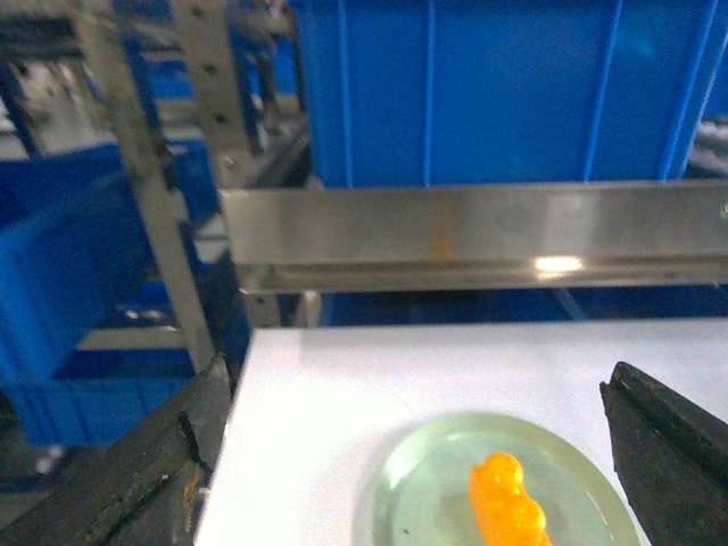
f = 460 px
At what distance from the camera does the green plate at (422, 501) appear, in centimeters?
about 34.7 centimeters

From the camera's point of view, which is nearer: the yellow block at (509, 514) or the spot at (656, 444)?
the spot at (656, 444)

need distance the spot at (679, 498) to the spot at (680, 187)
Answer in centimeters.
about 38.9 centimeters

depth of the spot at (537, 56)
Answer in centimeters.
about 34.9 centimeters

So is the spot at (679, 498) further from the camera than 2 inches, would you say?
yep

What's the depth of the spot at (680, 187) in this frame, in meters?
about 0.389 meters

